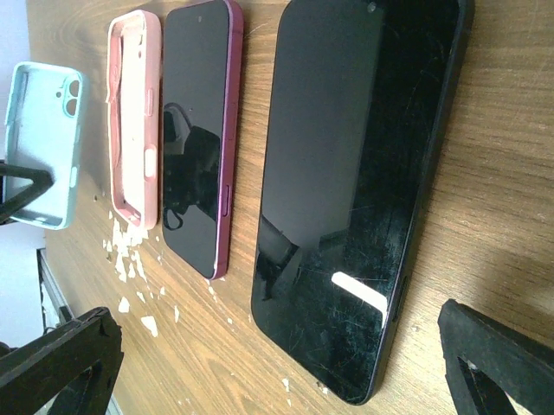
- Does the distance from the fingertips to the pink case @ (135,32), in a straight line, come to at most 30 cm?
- yes
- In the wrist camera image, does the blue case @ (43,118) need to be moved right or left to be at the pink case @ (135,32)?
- right
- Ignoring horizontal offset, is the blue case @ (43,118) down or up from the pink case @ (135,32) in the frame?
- down
